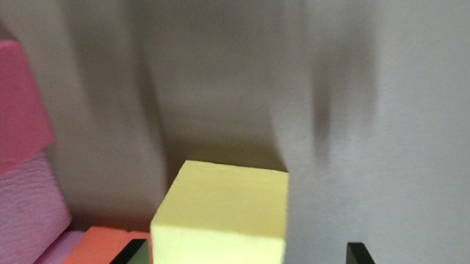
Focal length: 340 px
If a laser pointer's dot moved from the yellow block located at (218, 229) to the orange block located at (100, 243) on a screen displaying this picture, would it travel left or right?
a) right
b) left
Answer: b
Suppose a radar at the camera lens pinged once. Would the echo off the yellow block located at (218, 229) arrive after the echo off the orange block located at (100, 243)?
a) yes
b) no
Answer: b
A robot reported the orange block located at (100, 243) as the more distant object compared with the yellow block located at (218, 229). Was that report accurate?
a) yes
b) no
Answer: a
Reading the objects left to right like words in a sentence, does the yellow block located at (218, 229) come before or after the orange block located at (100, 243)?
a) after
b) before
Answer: a
